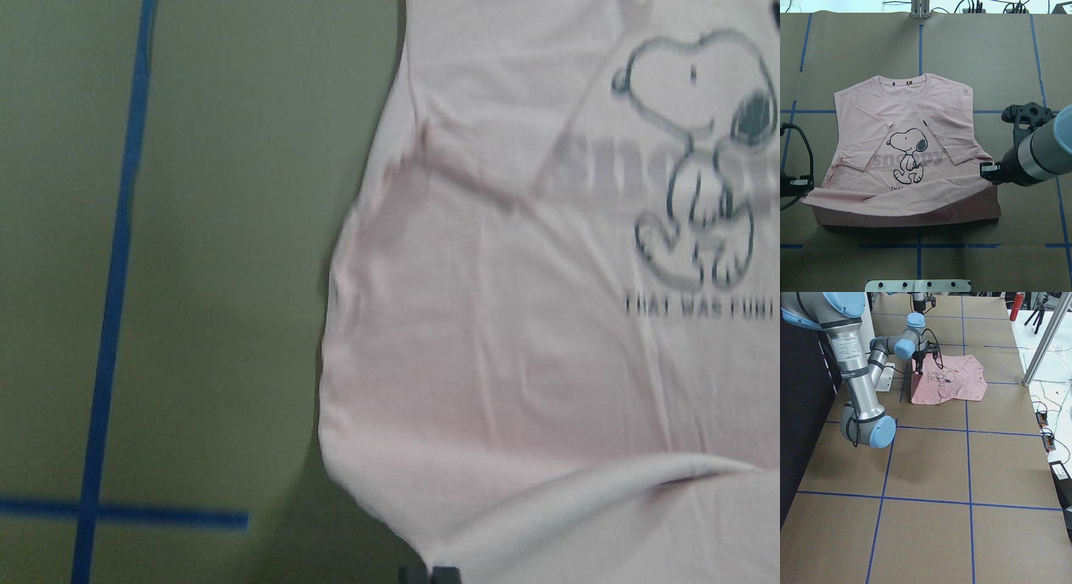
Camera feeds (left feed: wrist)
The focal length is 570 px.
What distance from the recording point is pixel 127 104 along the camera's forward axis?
0.34 metres

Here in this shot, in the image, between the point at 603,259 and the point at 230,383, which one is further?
the point at 603,259

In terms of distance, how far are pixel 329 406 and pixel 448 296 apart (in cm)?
10.0

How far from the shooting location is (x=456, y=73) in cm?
36.0

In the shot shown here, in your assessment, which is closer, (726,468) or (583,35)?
(726,468)

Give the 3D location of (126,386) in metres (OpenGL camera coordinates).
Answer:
(-0.156, -0.054, -0.333)

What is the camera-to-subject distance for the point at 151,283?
1.102 ft

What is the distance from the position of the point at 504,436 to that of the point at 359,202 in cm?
17.1

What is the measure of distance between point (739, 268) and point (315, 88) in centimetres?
30.3

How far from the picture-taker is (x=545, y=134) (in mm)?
367

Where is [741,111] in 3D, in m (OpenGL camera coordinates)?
(0.239, 0.125, -0.384)

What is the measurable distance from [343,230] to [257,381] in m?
0.11

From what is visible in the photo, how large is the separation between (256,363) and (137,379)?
6.9cm

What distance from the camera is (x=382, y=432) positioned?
0.34 meters

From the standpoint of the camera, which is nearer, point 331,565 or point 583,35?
point 331,565

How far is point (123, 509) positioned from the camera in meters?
0.33

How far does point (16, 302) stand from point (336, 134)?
8.31 inches

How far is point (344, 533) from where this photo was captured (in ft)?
1.14

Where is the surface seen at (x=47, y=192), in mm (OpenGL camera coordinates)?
(-200, 61, -329)

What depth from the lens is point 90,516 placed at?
0.33 m

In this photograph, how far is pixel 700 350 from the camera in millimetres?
376
